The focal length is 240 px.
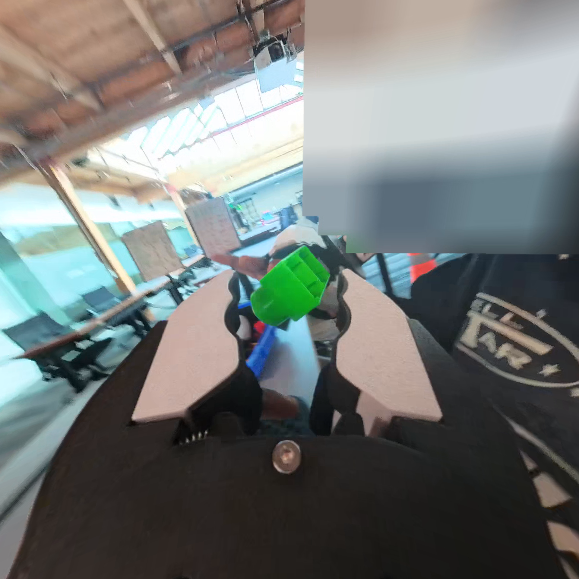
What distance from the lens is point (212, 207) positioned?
1469 mm

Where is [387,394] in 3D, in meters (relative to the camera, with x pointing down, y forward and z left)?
(0.028, 0.065, -0.026)

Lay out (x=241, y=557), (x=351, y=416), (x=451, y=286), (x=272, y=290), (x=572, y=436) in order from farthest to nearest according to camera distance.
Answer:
(x=451, y=286) > (x=572, y=436) > (x=272, y=290) > (x=351, y=416) > (x=241, y=557)

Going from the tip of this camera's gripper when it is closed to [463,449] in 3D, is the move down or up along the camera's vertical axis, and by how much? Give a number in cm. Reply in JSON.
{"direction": "down", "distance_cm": 4.5}

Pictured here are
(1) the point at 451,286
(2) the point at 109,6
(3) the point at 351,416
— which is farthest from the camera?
(2) the point at 109,6

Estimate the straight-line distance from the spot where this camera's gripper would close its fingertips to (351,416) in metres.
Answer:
0.095

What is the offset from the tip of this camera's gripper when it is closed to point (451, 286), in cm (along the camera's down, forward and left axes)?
(0.6, 19.7, -22.7)

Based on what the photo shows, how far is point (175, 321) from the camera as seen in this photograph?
90mm

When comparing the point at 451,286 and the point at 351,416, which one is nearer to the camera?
the point at 351,416

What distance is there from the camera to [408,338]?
0.270ft

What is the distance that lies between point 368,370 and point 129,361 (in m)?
0.072

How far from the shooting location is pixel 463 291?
0.316 meters

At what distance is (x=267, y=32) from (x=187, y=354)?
438.4 centimetres

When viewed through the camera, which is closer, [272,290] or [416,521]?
[416,521]

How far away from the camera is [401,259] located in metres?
2.685

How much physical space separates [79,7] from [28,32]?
591 millimetres

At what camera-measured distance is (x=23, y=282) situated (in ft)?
14.412

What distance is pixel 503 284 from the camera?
0.805ft

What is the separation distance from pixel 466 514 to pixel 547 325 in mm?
240

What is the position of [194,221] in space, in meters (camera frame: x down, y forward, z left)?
(-0.406, 1.452, 0.570)

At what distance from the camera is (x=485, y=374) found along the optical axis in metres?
0.240

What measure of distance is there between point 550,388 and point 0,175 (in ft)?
20.235

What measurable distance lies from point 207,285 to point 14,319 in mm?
6393

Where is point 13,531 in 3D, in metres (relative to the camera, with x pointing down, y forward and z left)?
(0.370, 0.371, 0.422)

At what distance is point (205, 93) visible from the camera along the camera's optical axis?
3561 mm

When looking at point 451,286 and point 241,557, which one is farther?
point 451,286

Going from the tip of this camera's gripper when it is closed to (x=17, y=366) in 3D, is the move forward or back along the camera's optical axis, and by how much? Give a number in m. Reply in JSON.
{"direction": "forward", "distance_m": 3.868}
